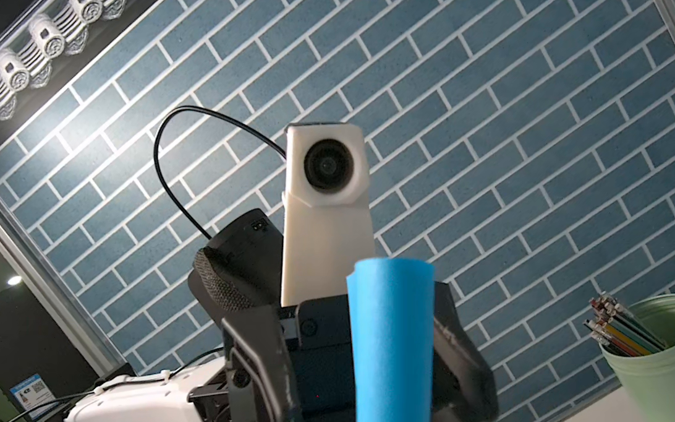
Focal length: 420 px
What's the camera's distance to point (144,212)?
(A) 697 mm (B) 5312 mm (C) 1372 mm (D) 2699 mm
A
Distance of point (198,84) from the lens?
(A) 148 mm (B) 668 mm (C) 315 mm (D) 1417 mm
B
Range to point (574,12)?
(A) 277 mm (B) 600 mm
B
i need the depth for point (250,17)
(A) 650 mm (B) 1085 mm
A
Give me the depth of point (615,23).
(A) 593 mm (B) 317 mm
A
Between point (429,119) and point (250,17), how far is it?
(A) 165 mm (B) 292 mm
B
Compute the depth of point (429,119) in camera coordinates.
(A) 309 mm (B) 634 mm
B
